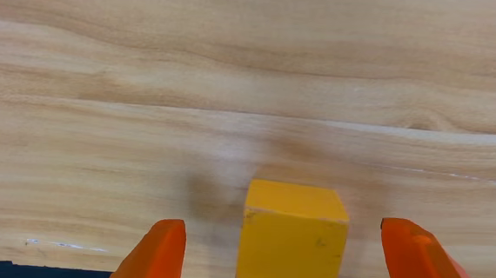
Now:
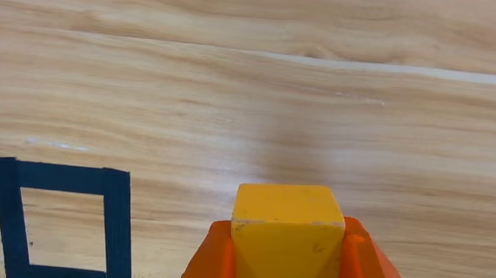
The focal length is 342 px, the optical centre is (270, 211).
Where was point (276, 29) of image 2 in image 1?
[372, 93]
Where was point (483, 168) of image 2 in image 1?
out of view
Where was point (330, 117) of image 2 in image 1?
[438, 206]
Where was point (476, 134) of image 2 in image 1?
out of view
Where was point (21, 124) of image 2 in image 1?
[16, 221]
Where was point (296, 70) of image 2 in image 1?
[396, 147]
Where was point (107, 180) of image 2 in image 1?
out of view
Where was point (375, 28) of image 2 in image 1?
out of view
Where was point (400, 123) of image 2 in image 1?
out of view
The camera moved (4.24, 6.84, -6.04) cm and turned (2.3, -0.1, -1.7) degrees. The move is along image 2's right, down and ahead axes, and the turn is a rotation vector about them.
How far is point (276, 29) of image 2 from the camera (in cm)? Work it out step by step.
In image 1: (372, 93)
Lens distortion: small
With the camera's turn undone = (372, 93) rotated by (-2.3, 0.1, 1.7) degrees = (375, 111)
Shift in x = 375 - 276 = 99 px
Pixels from centre = 375 - 270 = 105 px
Depth = (focal length * move right - pixels from centre * move ahead) / shift = (342 * 4.24 - 105 * (-6.04)) / 99 = (1450.08 - (-634.2)) / 99 = 2084.28 / 99 = 21.1 cm
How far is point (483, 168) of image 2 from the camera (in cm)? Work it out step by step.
In image 1: out of view, so can't triangulate
Depth by eye ~ 23.1 cm
